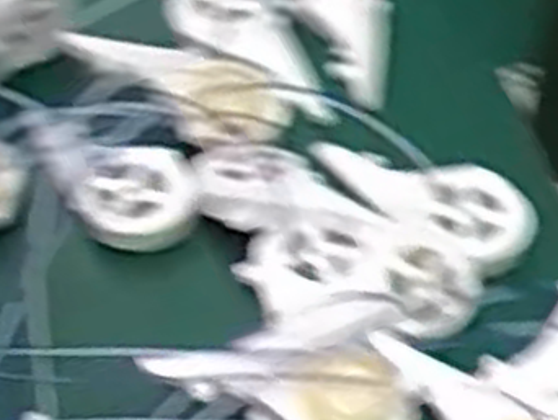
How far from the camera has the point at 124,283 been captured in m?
0.519

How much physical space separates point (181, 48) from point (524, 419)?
23.7cm

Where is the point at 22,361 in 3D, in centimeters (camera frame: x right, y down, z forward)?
(-9.3, 5.5, 47.1)

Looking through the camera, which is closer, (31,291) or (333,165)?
(31,291)

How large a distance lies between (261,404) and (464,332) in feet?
0.266

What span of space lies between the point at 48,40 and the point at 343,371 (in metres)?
0.208

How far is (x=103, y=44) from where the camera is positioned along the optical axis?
568mm

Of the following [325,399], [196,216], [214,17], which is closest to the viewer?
[325,399]

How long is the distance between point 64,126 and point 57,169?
0.059 feet

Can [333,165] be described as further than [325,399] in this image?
Yes

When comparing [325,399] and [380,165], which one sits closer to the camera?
[325,399]

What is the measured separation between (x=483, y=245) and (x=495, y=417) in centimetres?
8.3

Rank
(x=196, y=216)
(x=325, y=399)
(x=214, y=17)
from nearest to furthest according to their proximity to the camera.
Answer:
1. (x=325, y=399)
2. (x=196, y=216)
3. (x=214, y=17)

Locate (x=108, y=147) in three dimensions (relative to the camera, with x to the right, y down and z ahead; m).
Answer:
(-0.069, -0.025, 0.531)

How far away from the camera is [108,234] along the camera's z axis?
519 mm

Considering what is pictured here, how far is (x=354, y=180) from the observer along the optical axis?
0.543 m

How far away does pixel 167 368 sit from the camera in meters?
0.463

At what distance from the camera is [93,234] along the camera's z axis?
52.1 centimetres

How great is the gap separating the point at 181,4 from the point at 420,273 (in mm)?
186

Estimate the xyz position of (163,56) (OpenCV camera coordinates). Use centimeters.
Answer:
(-5.0, -6.6, 57.0)

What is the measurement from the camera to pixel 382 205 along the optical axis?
0.537 m

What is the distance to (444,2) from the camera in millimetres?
691

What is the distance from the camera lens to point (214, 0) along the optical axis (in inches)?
23.54
